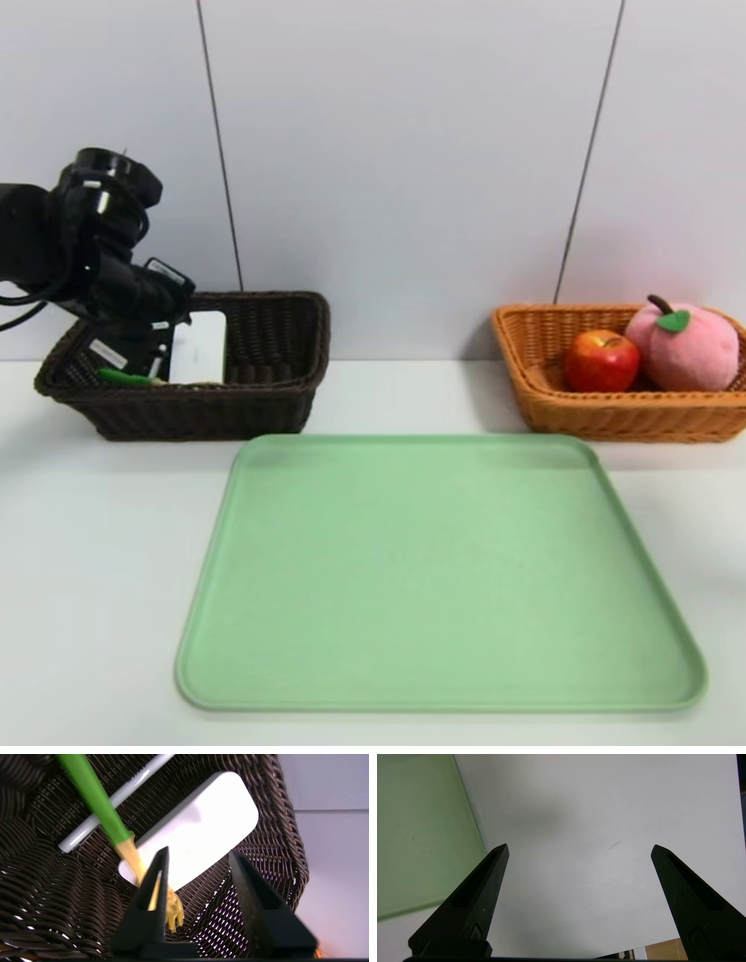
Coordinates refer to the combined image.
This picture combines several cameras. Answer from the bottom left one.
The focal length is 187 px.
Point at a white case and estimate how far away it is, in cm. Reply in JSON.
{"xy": [201, 826], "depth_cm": 15.1}
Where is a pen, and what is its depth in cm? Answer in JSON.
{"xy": [84, 829], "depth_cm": 15.3}
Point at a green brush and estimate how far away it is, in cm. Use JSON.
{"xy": [95, 800], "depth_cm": 13.8}
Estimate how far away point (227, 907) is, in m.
0.261
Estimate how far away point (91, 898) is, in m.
0.144
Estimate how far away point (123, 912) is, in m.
0.167
